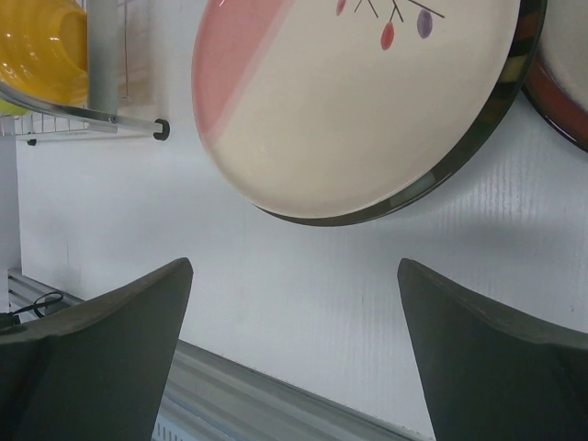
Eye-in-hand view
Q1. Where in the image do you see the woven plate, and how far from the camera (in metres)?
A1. No woven plate in view

Q2. Can you see the table? Reply YES or NO.
A2. YES

